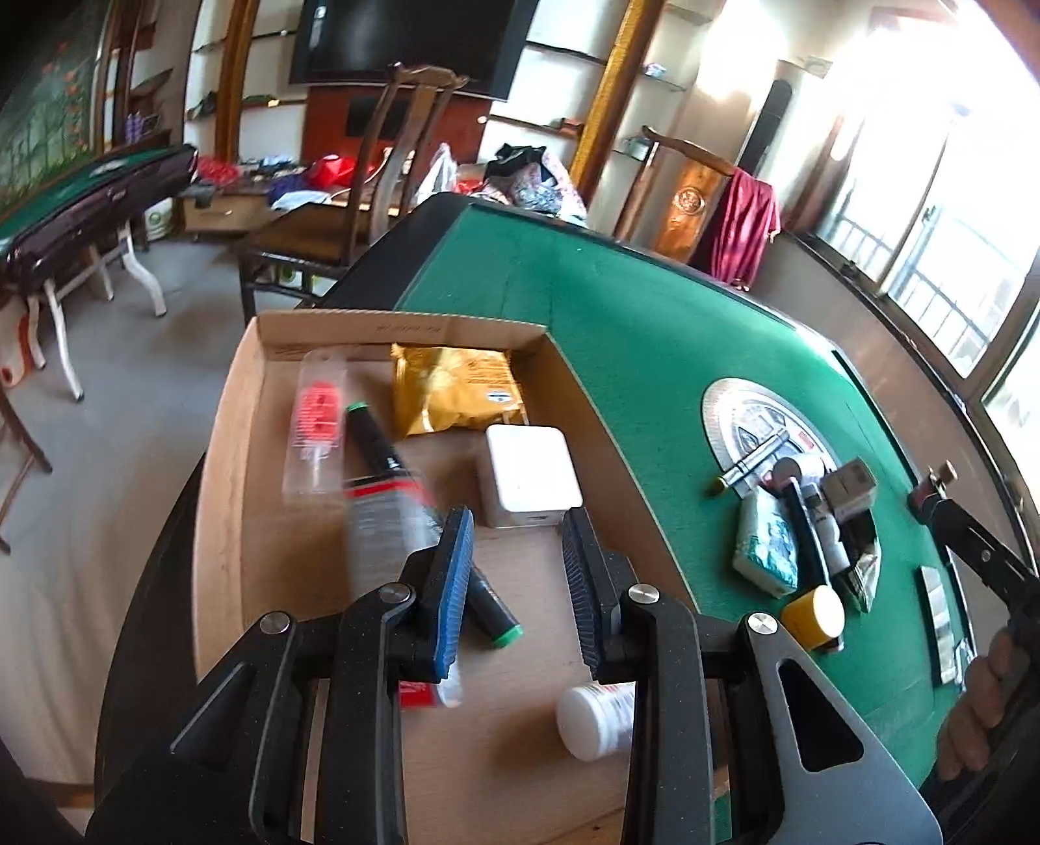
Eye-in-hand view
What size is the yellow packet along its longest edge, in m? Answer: 0.073 metres
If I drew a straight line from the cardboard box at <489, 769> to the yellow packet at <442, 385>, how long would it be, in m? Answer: 0.198 metres
